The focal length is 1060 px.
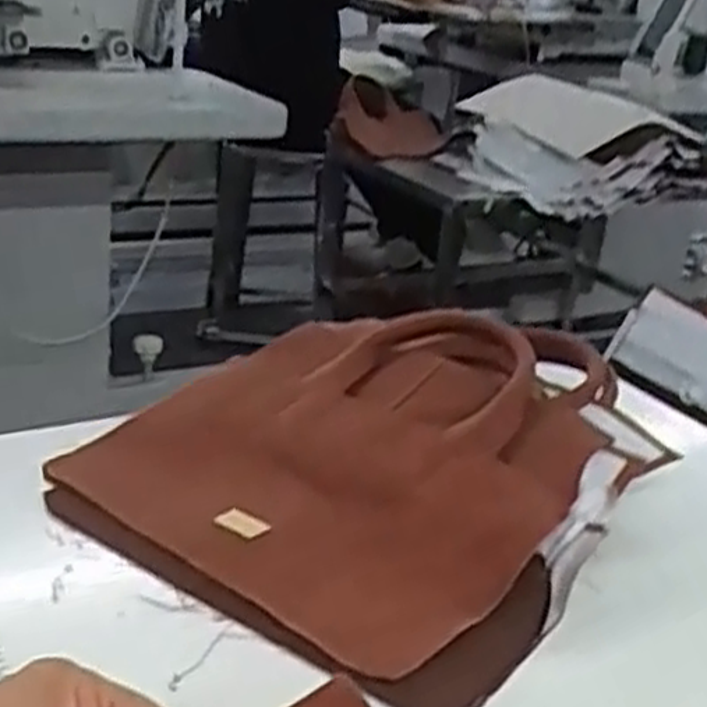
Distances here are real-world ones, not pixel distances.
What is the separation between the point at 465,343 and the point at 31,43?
1630mm

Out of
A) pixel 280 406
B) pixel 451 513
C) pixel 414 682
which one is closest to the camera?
pixel 414 682

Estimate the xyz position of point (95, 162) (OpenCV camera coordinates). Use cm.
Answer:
(-45.0, -33.3, 184.8)

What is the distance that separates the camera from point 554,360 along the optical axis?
72.2cm

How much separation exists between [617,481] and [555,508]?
5.0 centimetres

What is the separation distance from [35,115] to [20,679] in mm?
1518

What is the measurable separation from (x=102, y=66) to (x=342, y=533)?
184.2 centimetres

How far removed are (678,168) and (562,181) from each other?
241 millimetres

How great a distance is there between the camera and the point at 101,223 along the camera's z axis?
2.000 m

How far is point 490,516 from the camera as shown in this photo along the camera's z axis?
0.539m

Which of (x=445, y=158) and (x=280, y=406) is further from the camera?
(x=445, y=158)

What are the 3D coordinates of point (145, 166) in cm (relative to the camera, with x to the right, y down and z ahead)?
(-43.7, -39.3, 223.3)

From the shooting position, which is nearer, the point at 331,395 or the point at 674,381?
the point at 331,395

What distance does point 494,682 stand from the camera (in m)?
0.462

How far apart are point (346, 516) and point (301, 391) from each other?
10.1 cm

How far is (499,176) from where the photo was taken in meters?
2.194

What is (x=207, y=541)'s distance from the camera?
54.9cm

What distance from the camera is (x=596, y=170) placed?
2.102 m

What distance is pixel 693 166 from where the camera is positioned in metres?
2.183

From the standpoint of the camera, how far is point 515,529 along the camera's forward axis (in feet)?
1.745

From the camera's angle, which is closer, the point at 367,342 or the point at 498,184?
the point at 367,342

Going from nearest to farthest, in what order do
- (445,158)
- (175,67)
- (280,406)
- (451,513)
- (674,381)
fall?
1. (451,513)
2. (280,406)
3. (674,381)
4. (175,67)
5. (445,158)

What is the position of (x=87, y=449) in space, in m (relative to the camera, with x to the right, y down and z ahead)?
(-0.156, 0.056, 0.619)
